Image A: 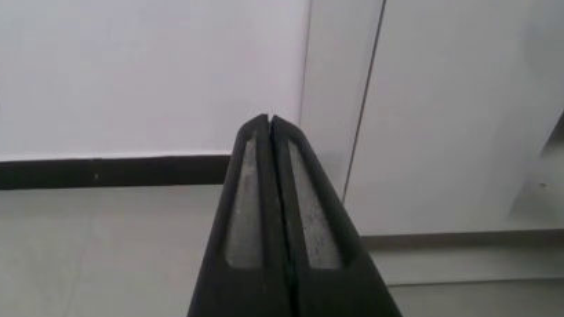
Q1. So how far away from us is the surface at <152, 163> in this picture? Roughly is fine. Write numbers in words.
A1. Eighty centimetres.

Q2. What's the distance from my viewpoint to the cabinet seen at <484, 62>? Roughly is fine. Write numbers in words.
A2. Forty-nine centimetres.

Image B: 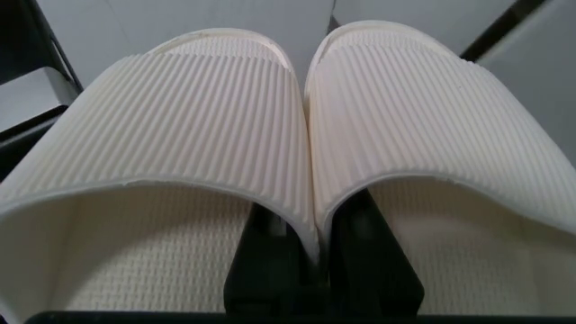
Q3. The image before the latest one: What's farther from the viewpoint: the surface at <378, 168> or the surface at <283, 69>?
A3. The surface at <283, 69>.

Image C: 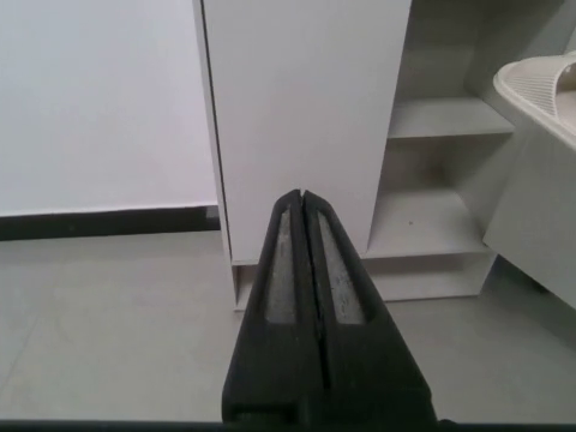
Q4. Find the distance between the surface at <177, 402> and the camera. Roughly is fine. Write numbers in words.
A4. Sixty-two centimetres.

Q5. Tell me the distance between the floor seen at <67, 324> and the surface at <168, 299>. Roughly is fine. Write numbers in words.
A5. Nineteen centimetres.

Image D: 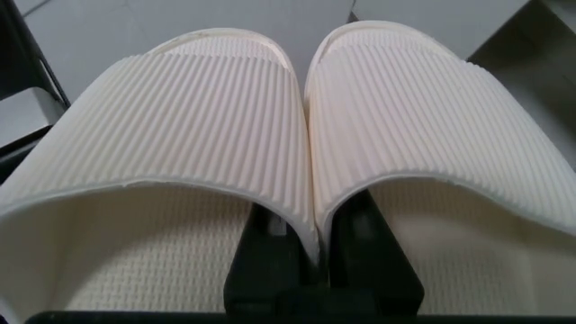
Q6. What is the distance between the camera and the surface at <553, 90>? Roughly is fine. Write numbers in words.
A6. Fifty-six centimetres.

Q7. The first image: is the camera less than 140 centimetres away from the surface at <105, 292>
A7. Yep.

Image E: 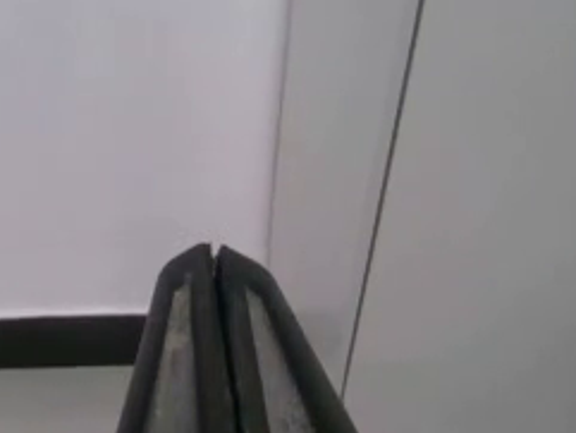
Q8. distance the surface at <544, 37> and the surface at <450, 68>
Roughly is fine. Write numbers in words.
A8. Five centimetres.

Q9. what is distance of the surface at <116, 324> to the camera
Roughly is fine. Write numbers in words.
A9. Eighty centimetres.

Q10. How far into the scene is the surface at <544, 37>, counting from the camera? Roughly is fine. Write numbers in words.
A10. Forty-six centimetres.

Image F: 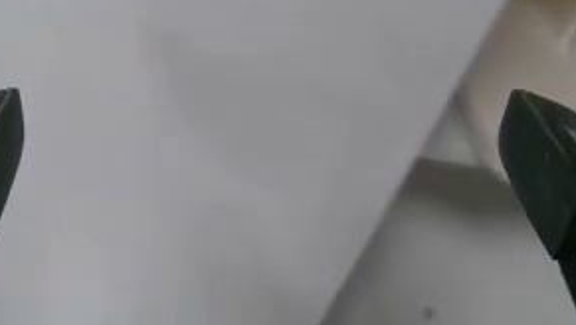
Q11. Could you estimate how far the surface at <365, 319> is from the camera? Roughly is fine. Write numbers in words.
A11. Fifty centimetres.

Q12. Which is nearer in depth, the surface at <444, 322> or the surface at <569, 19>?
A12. The surface at <569, 19>.

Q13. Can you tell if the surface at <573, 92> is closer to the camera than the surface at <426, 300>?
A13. Yep.

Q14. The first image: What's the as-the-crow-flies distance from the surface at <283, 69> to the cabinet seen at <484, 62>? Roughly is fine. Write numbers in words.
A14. Thirty-three centimetres.

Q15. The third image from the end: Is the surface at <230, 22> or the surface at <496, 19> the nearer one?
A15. The surface at <496, 19>.

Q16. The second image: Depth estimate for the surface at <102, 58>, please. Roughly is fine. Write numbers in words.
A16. Seventy-six centimetres.

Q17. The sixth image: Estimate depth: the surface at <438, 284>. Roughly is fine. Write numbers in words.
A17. Fifty-two centimetres.

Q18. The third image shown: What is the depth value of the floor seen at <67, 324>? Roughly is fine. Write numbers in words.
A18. Seventy-two centimetres.

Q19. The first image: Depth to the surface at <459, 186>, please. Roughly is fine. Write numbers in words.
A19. Sixty-one centimetres.

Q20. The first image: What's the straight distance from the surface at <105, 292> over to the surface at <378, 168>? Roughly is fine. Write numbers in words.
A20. Forty-six centimetres.

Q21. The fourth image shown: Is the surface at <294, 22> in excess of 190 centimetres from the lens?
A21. Nope.

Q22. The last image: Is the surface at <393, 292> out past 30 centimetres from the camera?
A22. Yep.

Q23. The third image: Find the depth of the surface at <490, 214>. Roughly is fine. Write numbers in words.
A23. Seventy-two centimetres.

